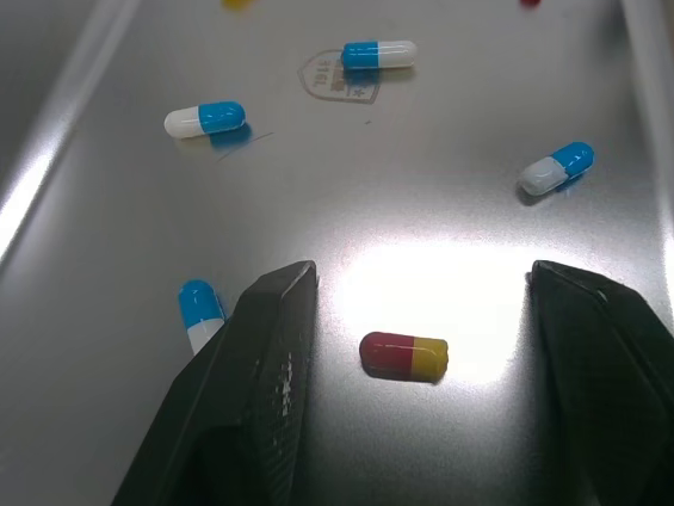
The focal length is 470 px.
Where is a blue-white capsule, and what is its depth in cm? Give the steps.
Location: (570, 161)
Edges: (522, 187), (592, 150)
Size in the image = sqrt((592 - 522)^2 + (187 - 150)^2) = 79 px
Real size: about 1.9 cm
Distance from the camera = focal length * real size / size in the image = 470 * 1.9 / 79 = 11.3 cm
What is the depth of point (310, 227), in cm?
11.2
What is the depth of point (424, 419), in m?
0.092
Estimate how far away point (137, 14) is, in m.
0.147
